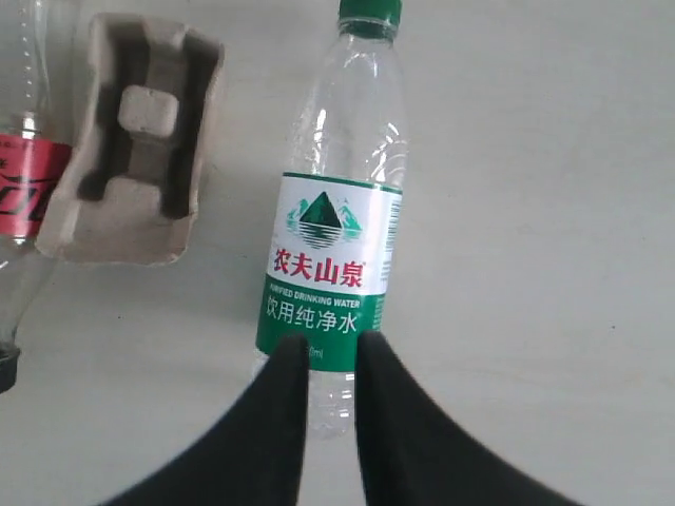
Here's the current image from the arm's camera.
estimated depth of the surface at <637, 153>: 0.315 m
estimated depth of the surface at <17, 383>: 0.291 m
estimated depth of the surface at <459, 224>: 0.308 m
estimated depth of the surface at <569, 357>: 0.320 m
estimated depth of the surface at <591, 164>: 0.313 m
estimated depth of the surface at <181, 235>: 0.242 m
